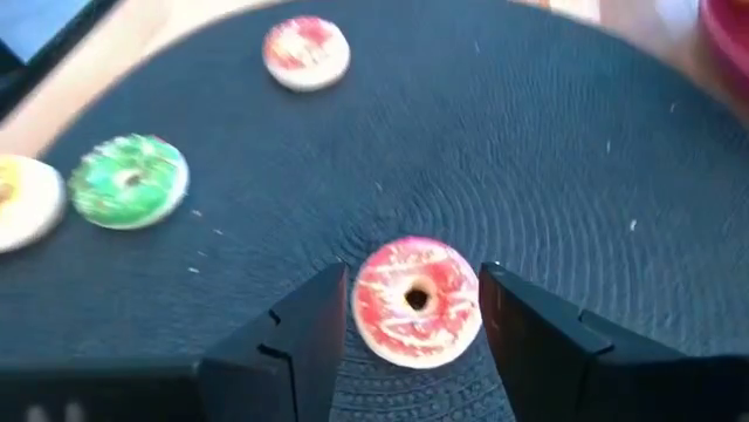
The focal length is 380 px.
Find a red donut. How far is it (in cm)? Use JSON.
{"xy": [414, 298], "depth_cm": 14.7}
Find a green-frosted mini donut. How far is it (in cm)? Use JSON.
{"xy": [129, 181], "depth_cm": 18.3}
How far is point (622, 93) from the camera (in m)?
0.213
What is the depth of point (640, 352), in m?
0.058
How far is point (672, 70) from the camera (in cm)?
22.0
